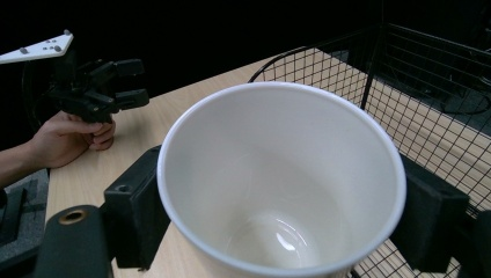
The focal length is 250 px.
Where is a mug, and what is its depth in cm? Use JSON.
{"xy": [284, 174], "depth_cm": 10.8}
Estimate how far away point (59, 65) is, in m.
0.320
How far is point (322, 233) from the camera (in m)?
0.103
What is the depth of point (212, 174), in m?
0.096
